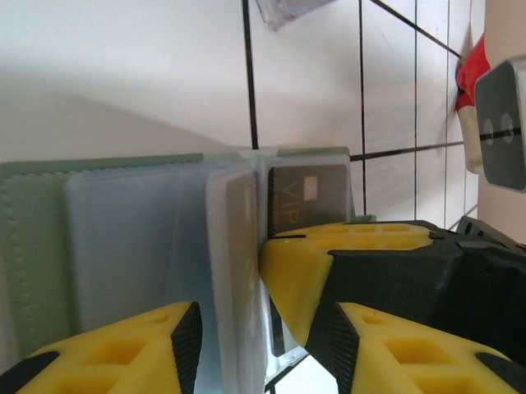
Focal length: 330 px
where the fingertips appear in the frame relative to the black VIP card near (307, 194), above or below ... below
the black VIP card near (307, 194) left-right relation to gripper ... right
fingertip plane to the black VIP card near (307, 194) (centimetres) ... 6.9
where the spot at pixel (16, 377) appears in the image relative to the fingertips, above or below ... below
